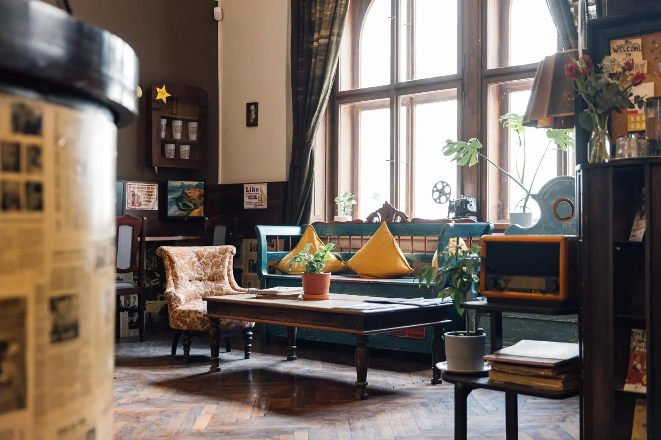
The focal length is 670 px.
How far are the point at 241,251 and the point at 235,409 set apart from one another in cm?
373

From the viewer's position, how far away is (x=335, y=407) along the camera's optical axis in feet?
11.8

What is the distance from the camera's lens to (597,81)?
8.34 feet

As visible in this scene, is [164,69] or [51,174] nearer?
[51,174]

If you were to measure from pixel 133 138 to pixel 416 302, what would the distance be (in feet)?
12.5

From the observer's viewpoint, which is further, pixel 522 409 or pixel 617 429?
pixel 522 409

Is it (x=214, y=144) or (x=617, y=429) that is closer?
(x=617, y=429)

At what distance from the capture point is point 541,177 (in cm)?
537

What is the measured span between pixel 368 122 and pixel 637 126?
4.20 meters

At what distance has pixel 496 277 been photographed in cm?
283

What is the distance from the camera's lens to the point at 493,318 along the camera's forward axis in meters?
3.01

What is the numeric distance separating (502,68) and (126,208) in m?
3.80

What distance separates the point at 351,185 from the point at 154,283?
2.24 m

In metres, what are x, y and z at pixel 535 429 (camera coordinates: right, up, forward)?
(0.98, -1.00, 3.19)

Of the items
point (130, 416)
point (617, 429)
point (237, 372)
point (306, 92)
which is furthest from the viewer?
point (306, 92)

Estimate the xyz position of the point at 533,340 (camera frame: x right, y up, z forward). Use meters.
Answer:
(1.31, -0.78, 4.31)

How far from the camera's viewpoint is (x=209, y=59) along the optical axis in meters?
7.46

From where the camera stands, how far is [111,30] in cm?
629

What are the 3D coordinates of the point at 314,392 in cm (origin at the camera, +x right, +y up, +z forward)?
(-9, -102, 394)

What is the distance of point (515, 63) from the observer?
5633 mm

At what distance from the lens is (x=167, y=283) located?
5.09m

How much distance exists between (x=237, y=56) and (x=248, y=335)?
3.57 m

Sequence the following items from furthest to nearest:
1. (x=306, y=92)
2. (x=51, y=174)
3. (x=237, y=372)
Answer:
1. (x=306, y=92)
2. (x=237, y=372)
3. (x=51, y=174)
